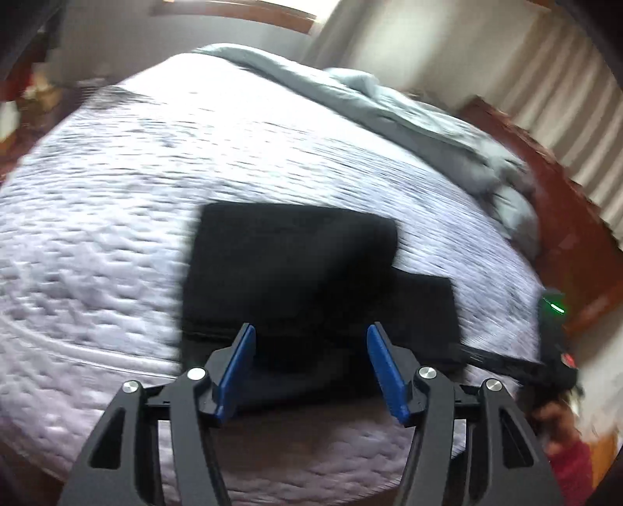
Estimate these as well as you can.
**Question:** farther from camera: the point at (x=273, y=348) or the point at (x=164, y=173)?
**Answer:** The point at (x=164, y=173)

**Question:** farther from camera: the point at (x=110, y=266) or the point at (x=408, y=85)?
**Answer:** The point at (x=408, y=85)

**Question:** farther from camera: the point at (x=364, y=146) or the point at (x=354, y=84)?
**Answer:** The point at (x=354, y=84)

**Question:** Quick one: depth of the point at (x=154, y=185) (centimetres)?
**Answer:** 25.7 centimeters

